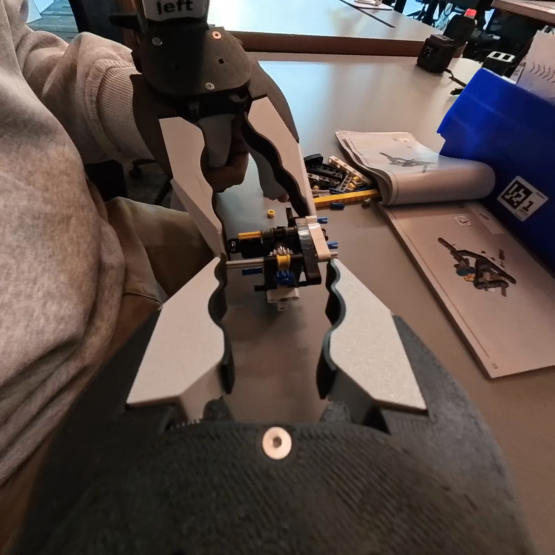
1. Estimate depth: the point at <206, 310>. Give it in cm. Just the number.
9.0
2. Determine whether the point at <26, 28> is positioned at a distance of less than 10cm from the camera. Write 1 for yes and 0 for no.
0
3. What distance separates the point at <500, 385> from the camera, in cm? Just the number.
17.0
4. how far away is the point at <235, 188> from the camera in this shot
Give it in cm. Just the number.
28.4
5. How far is the point at <41, 413> from where the picture was taken, in cm? Just the number.
14.6
6. distance camera the point at <400, 409>
Give it in cm. Just the number.
6.0
7. Would the point at <504, 214> be more than 40cm from the camera in this shot? Write 1 for yes and 0 for no.
0
